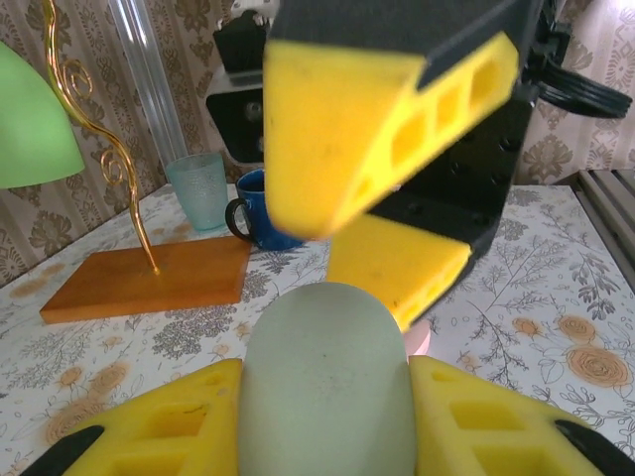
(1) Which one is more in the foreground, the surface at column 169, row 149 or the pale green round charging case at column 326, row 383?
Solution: The pale green round charging case at column 326, row 383 is closer.
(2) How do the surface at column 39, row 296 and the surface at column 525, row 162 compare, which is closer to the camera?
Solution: Going with the surface at column 39, row 296.
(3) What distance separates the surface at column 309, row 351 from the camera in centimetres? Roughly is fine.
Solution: I'd say 9 cm.
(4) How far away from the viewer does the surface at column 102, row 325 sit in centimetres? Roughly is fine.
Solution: 40 cm, roughly.
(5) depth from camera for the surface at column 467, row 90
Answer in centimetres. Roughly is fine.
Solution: 8 cm from the camera.
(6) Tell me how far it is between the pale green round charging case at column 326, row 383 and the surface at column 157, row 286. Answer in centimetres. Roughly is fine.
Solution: They're about 39 cm apart.
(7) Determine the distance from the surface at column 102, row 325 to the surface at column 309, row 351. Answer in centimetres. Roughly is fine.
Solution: Looks like 39 cm.
